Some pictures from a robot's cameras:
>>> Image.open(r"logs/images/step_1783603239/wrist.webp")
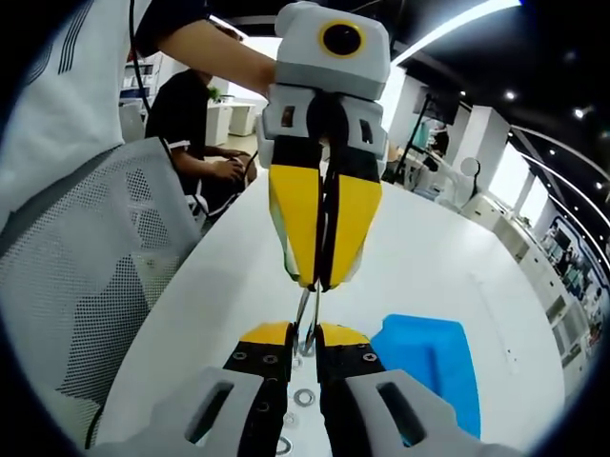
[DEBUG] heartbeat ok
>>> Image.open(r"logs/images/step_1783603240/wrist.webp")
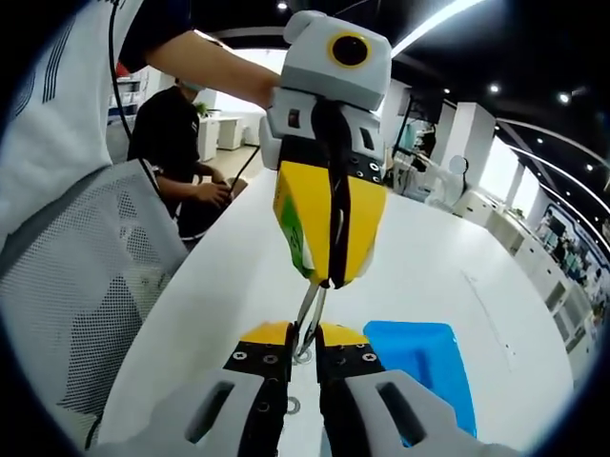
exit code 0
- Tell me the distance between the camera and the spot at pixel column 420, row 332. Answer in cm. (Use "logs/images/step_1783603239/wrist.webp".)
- Somewhere near 18.7 centimeters.
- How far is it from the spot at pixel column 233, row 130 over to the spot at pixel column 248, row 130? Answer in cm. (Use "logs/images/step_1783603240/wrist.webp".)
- About 57.8 centimeters.
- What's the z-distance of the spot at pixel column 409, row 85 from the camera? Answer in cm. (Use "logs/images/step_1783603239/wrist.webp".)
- It's roughly 286.2 centimeters from the lens.
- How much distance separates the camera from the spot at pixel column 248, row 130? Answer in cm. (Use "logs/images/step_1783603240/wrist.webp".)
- About 396.8 centimeters.
